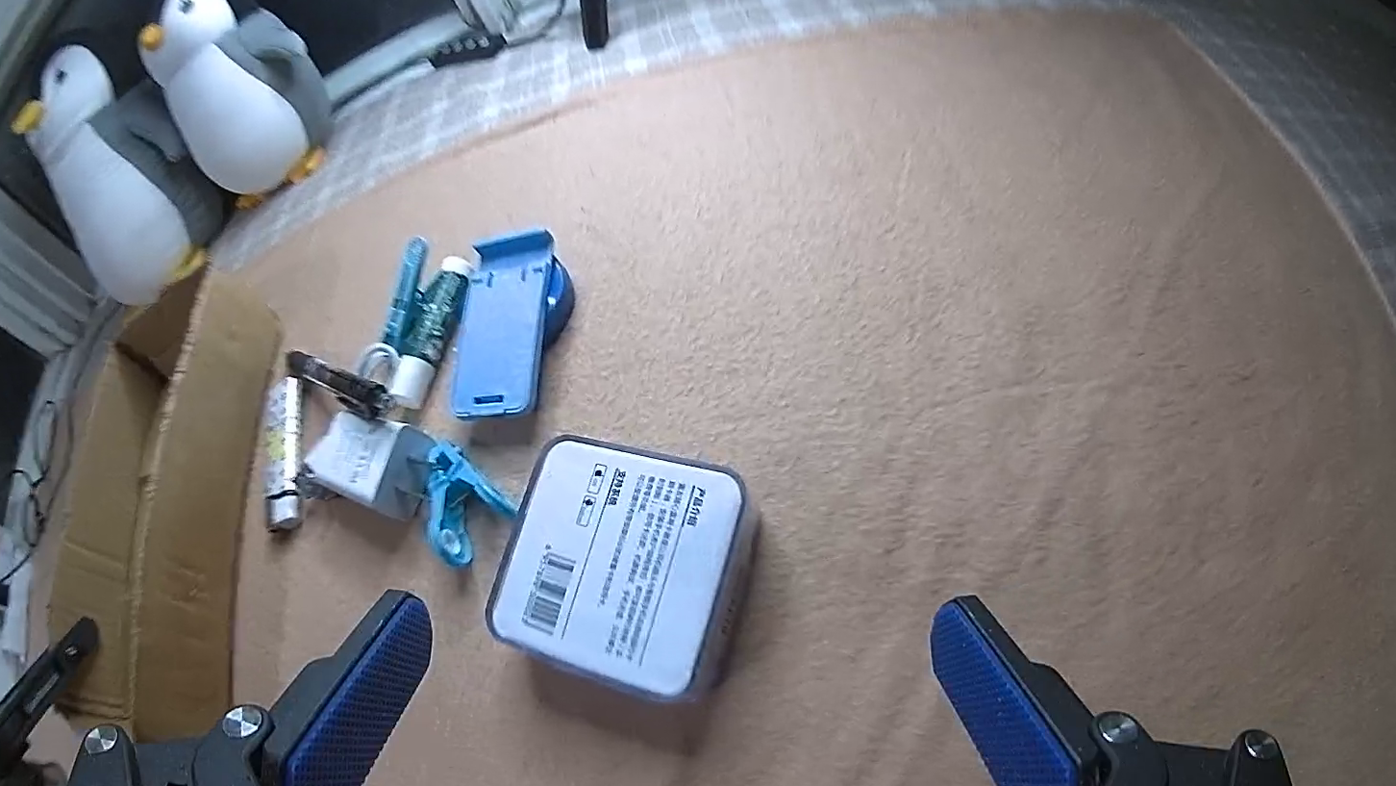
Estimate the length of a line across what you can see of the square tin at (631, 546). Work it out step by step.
Actual size ≈ 6.8 cm
Edge pixels: (591, 678), (660, 454)
Size in the image = √((660 − 591)² + (678 − 454)²) = 234 px
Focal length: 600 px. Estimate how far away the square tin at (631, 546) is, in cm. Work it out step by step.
Distance from the camera = focal length × actual size ÷ size in the image = 600 × 6.8 ÷ 234 = 17.4 cm
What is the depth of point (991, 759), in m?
0.08
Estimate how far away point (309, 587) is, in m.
0.22
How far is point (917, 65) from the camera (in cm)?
25.3
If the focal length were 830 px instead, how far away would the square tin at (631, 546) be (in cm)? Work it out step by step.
Distance from the camera = focal length × actual size ÷ size in the image = 830 × 6.8 ÷ 234 = 24.1 cm
